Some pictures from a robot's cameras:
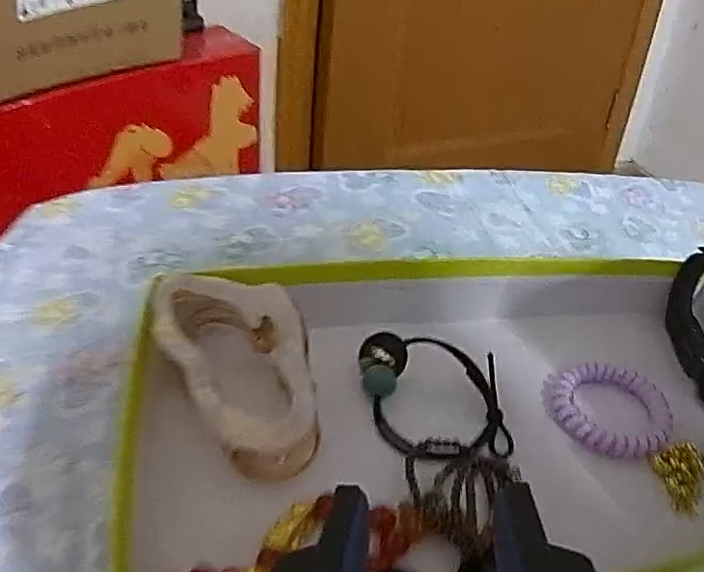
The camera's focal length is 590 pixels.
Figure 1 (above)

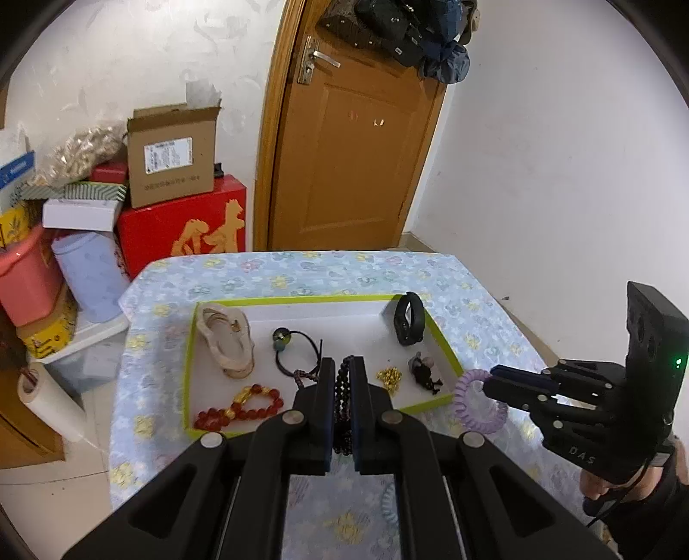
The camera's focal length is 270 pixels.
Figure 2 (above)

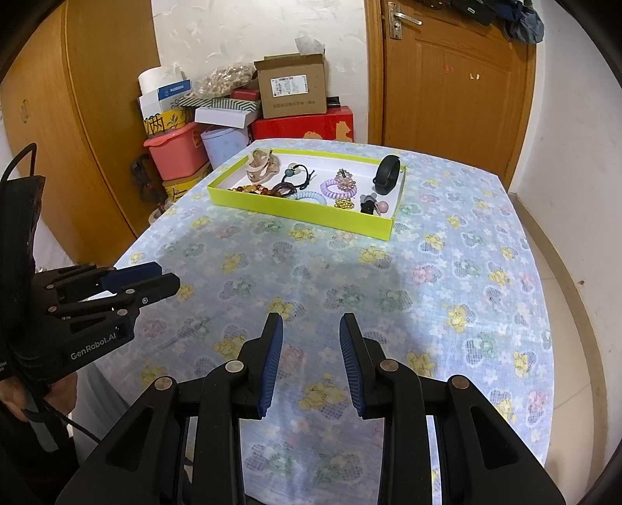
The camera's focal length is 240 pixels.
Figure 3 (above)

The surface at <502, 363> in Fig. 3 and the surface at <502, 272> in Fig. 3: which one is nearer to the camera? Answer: the surface at <502, 363> in Fig. 3
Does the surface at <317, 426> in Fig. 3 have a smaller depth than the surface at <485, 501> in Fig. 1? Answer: yes
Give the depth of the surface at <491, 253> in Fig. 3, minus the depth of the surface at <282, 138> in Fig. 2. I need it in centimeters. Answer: -53.0 cm
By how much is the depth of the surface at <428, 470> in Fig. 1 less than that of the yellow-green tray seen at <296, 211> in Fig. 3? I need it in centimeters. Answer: 8.9 cm
